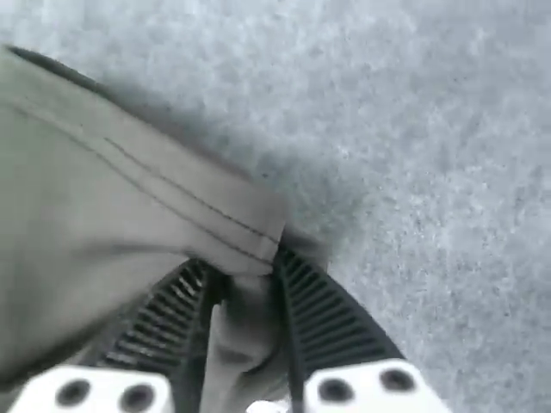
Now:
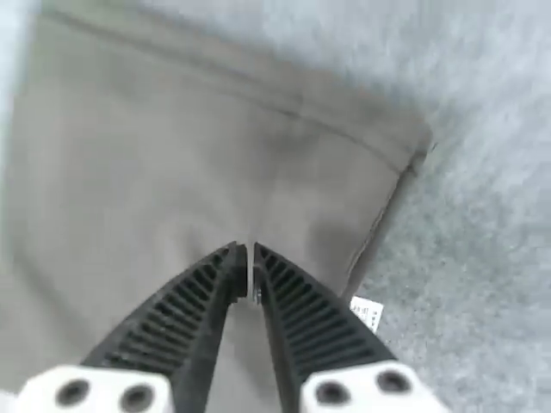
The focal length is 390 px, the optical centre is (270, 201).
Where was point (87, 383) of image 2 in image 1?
on the gripper
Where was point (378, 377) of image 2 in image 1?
on the gripper
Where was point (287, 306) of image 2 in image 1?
on the gripper
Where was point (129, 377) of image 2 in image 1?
on the gripper
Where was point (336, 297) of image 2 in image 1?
on the gripper
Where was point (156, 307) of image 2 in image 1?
on the gripper
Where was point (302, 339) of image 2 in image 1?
on the gripper
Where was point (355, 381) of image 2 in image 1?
on the gripper
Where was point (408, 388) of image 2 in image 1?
on the gripper
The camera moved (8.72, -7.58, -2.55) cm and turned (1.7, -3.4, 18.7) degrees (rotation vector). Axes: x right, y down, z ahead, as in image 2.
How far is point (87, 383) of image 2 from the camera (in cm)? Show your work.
In image 1: it moves with the camera, so can't triangulate
Depth by eye ≈ 7.4 cm
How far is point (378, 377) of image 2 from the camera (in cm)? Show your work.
In image 1: it moves with the camera, so can't triangulate
Depth by eye ≈ 7.7 cm
